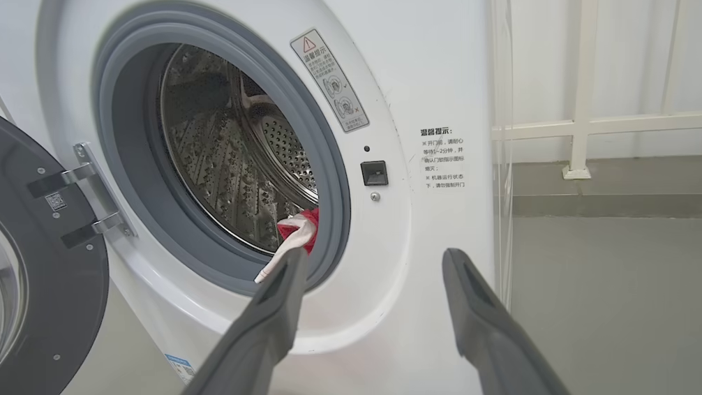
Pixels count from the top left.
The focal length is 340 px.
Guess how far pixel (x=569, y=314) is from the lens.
Maybe 61.0 cm.
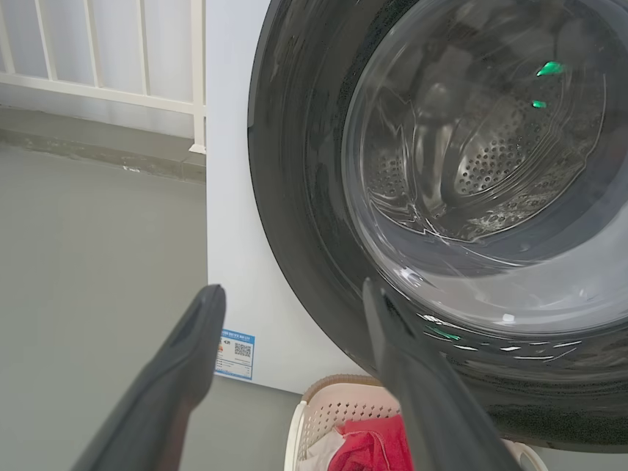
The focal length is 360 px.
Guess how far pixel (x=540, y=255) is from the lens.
Maybe 40.9 cm.
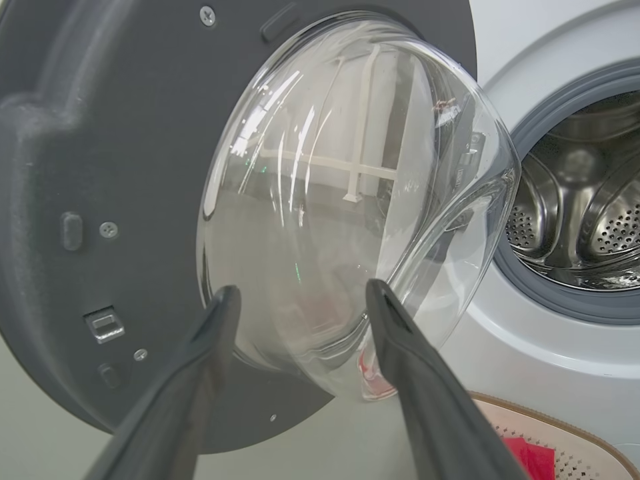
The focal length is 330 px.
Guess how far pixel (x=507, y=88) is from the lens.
Maybe 38.2 cm.
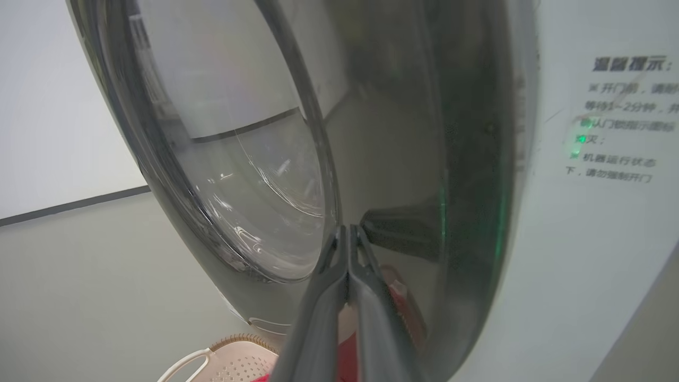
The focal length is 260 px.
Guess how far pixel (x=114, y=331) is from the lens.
Maybe 60.3 cm.
